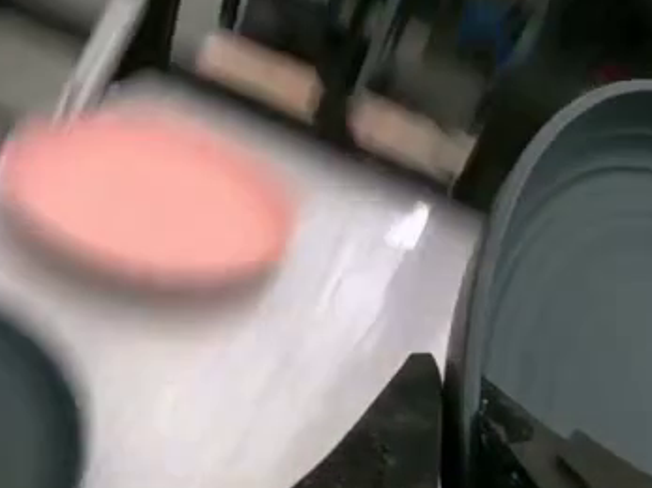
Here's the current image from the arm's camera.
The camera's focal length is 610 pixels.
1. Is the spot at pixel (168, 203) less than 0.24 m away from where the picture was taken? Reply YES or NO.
NO
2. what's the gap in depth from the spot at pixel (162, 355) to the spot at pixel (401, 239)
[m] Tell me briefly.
About 0.191 m further away.
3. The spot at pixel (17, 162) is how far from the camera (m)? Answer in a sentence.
It's 0.421 m away.
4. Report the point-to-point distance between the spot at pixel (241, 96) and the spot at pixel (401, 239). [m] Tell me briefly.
Around 0.242 m, point to point.
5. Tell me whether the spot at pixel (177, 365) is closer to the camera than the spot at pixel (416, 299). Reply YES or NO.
YES
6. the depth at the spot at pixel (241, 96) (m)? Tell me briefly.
Maybe 0.658 m.
